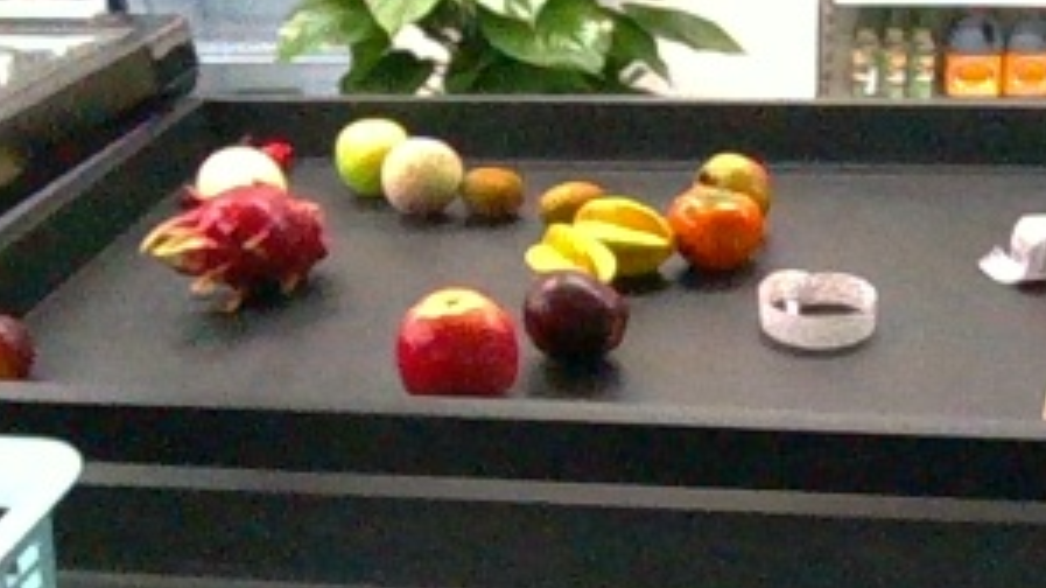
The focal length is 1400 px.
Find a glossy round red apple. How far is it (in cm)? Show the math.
Pixel: (571, 313)
Endpoints: (527, 305), (626, 329)
Size in pixels = √((626 − 527)² + (329 − 305)²) = 102 px
Real size ≈ 7.9 cm
Distance from the camera = focal length × real size ÷ size in pixels = 1400 × 7.9 ÷ 102 = 108.4 cm
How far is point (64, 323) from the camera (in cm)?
116.6
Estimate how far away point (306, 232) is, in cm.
121.2
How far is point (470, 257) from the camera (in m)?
1.268
